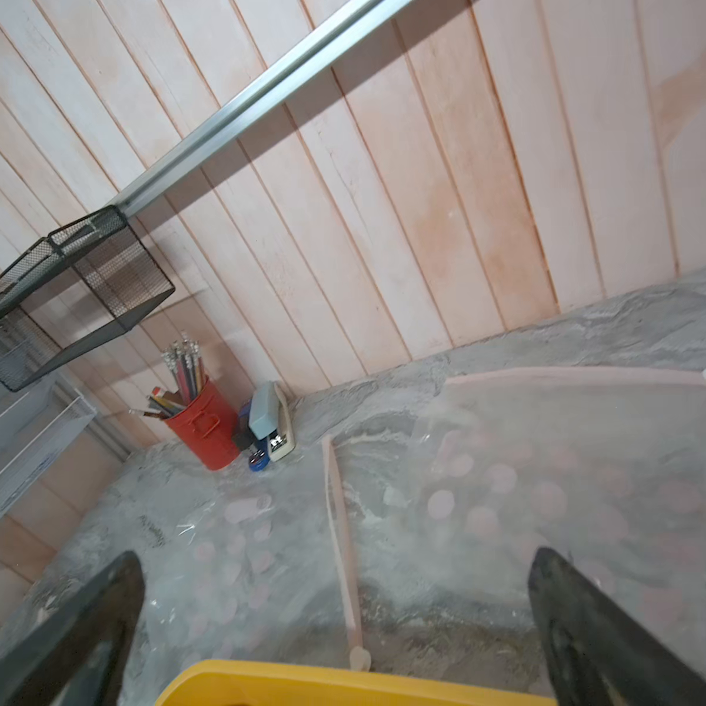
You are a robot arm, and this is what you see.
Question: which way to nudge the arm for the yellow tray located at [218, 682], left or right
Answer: Easy: left.

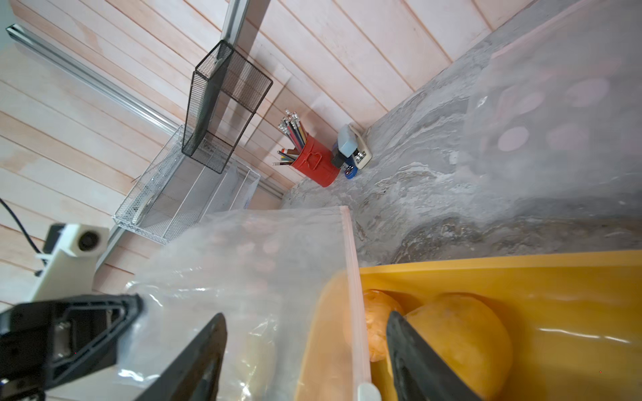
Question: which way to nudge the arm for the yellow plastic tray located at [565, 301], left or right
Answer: Easy: right.

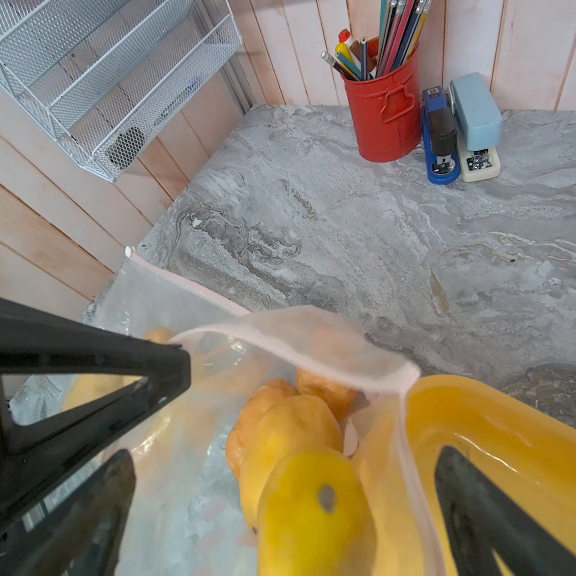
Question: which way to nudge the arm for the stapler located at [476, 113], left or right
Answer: Easy: right.

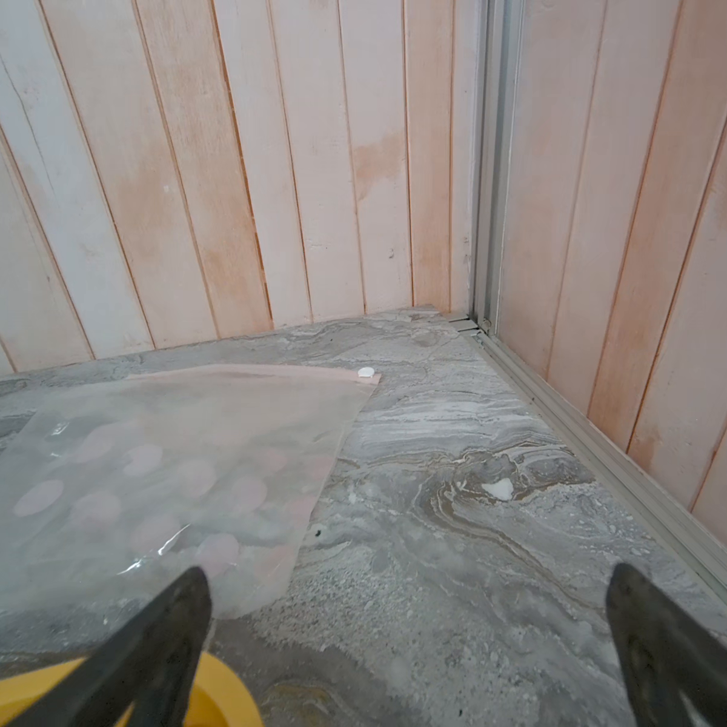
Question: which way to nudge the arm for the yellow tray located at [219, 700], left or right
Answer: Easy: left.

